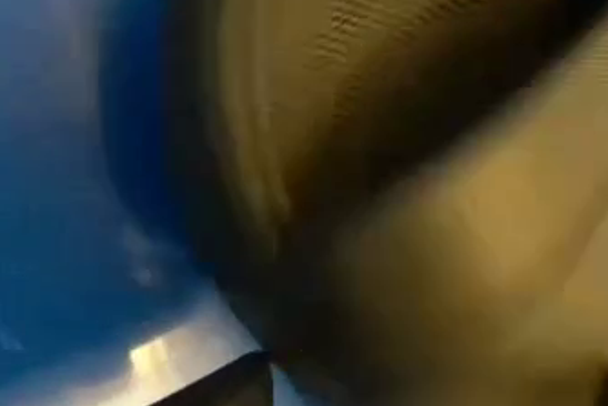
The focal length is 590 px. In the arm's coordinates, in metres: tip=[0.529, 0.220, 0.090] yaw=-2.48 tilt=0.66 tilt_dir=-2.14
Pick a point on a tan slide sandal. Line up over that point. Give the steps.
Tan slide sandal: at (481, 253)
Going straight down, the gripper lands at: (448, 378)
Error right in the image ≈ -0.004 m
Error up in the image ≈ 0.024 m
Image right, in the arm's axes = (cos(yaw), sin(yaw)) = (cos(-2.48), sin(-2.48)) = (-0.789, -0.614)
Image up, in the arm's axes = (-sin(yaw), cos(yaw)) = (0.614, -0.789)
Move = error right · image right + error up · image up = -0.004 · (-0.789, -0.614) + 0.024 · (0.614, -0.789) = (0.018, -0.016) m
New position = tip + move = (0.529, 0.220) + (0.018, -0.016) = (0.547, 0.204) m
Distance to move = √(0.018² + (-0.016)²) = 0.024 m
Lined up before moving (within 0.02 m)? 0.024 ≥ 0.02, so no
